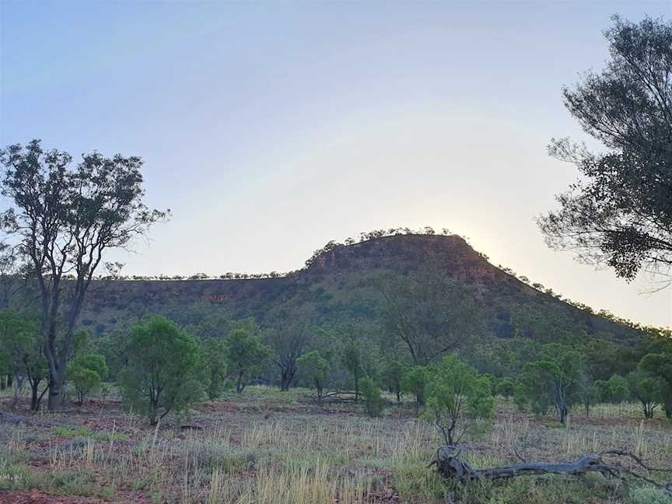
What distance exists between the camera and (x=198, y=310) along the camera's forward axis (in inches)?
2963

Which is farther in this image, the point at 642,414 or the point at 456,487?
the point at 642,414

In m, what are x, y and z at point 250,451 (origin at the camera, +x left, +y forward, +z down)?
(1.73, 10.73, 4.05)

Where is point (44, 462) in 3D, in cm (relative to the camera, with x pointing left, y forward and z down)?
(512, 930, 370)

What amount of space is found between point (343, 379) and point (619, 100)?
24671 millimetres

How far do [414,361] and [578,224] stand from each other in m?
25.1

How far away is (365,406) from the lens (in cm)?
2450

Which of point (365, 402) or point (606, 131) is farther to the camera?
point (365, 402)

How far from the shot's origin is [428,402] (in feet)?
43.2

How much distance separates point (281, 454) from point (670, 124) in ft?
35.7

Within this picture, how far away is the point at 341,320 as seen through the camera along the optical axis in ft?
220

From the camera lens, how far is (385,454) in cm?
1145

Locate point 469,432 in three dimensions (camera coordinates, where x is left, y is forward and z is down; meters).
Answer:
(-3.53, 14.02, 4.77)

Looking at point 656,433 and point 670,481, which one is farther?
point 656,433

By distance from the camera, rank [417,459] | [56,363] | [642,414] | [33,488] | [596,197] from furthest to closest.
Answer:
[642,414], [56,363], [596,197], [417,459], [33,488]

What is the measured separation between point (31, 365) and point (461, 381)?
17.5 metres

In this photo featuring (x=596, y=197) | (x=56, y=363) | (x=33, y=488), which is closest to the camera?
(x=33, y=488)

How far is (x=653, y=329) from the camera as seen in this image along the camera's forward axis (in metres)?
52.2

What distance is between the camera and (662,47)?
1221 cm

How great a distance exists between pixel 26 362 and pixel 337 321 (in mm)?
46883

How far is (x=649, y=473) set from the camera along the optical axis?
923 centimetres

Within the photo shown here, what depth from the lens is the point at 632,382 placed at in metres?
31.6

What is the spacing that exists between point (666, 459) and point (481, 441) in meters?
4.29
